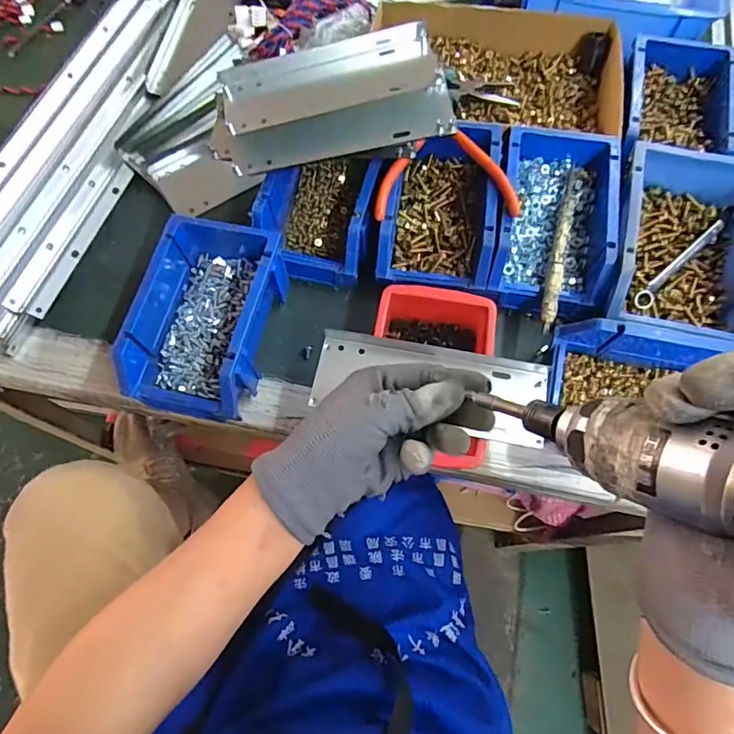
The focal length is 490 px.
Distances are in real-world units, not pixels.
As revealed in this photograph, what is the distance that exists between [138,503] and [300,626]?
22.7 cm

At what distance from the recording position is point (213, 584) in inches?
11.34

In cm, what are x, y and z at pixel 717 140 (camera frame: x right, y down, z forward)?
(33.1, -21.4, 46.2)

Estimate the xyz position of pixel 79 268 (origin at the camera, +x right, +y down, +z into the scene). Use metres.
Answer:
(-0.286, -0.098, 0.486)

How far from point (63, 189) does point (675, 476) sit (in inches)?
22.69

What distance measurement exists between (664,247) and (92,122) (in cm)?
60.6

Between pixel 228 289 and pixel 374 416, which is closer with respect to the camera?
pixel 374 416

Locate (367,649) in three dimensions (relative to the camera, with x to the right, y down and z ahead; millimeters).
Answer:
(0, 276, 478)

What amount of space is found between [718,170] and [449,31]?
323 mm

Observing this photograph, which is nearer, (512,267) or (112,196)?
(512,267)

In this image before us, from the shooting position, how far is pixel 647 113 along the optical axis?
1.692ft

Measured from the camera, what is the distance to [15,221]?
1.579 ft

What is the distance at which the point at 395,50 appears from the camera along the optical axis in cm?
41.8

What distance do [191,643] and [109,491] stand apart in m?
0.180

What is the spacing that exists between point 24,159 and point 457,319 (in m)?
0.468

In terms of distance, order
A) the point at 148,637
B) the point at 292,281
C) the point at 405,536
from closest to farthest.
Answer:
1. the point at 148,637
2. the point at 292,281
3. the point at 405,536

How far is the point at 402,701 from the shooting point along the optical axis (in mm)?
400

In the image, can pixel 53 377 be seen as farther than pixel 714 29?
No

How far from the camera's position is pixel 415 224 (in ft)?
1.535

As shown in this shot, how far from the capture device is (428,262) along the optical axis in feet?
1.495

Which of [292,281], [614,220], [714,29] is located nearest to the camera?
[614,220]

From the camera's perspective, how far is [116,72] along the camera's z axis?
0.560 m

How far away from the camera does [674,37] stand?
51.7 centimetres
